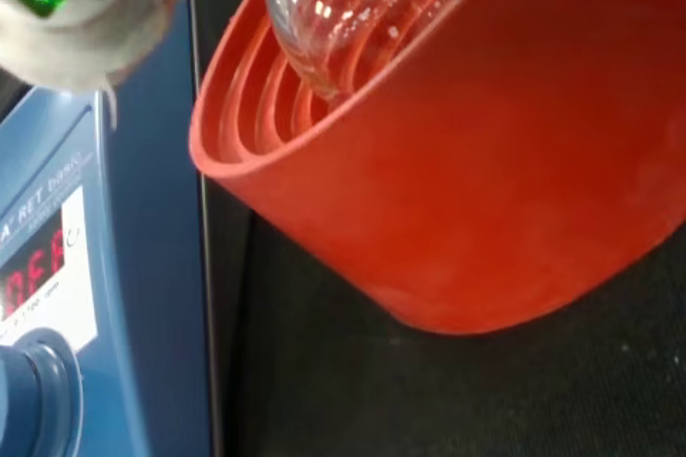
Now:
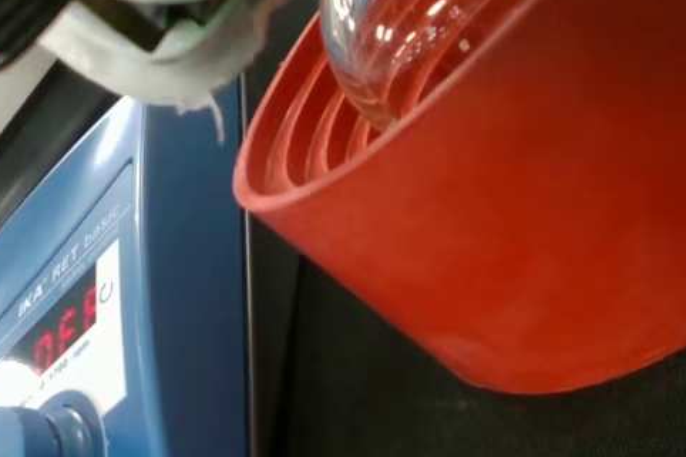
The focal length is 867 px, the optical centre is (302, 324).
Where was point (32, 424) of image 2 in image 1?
[12, 361]
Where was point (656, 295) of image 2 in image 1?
[553, 256]
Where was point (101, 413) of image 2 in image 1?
[74, 350]
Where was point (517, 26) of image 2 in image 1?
[432, 37]
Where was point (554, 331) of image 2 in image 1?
[469, 284]
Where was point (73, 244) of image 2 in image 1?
[37, 187]
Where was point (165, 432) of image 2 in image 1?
[134, 369]
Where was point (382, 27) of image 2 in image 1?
[321, 3]
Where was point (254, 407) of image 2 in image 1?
[212, 343]
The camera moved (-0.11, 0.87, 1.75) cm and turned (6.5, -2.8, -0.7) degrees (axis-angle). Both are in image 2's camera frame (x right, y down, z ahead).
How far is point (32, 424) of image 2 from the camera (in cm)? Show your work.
In image 1: (12, 361)
Lens distortion: small
Corrected for the turn = (12, 361) rotated by (-6.5, 2.8, 0.7) degrees = (54, 456)
Disparity in y = 456 − 424 = 32 px
Pixels from centre = 456 − 324 = 132 px
Depth = (focal length × move down − pixels from centre × move ahead) / disparity = (867 × 0.87 − 132 × 1.75) / 32 = (754.29 − 231) / 32 = 523.29 / 32 = 16.4 cm
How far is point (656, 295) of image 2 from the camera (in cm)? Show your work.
In image 1: (553, 256)
Lens distortion: small
Corrected for the turn = (553, 256) rotated by (-6.5, 2.8, 0.7) degrees = (599, 358)
Disparity in y = 358 − 295 = 63 px
Pixels from centre = 358 − 324 = 34 px
Depth = (focal length × move down − pixels from centre × move ahead) / disparity = (867 × 0.87 − 34 × 1.75) / 63 = (754.29 − 59.5) / 63 = 694.79 / 63 = 11.0 cm
